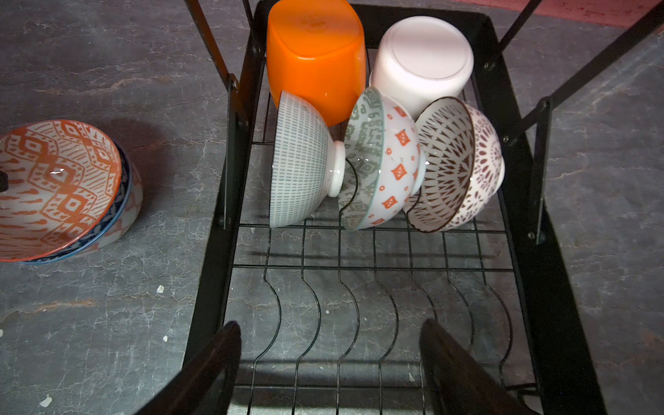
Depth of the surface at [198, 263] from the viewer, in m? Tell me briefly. 0.243 m or so.
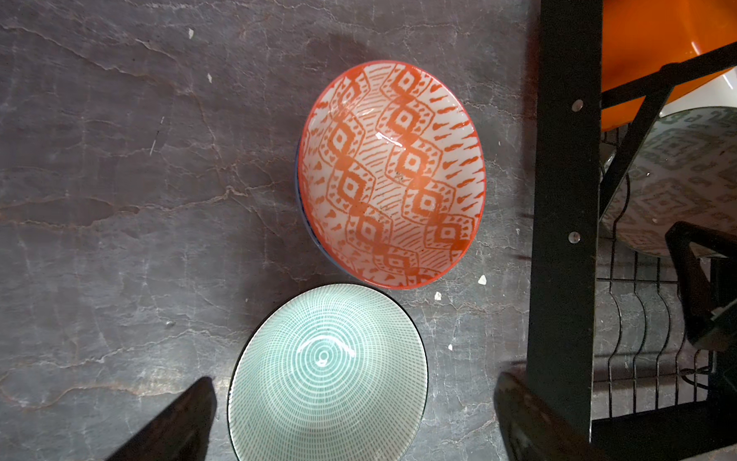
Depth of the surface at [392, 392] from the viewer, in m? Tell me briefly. 0.189 m or so.
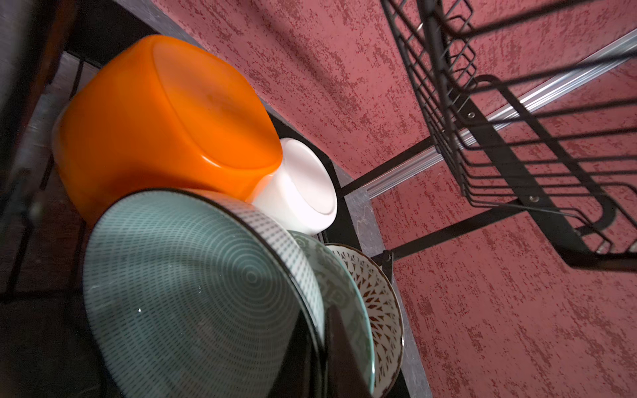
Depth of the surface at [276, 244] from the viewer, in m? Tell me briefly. 0.071 m or so.
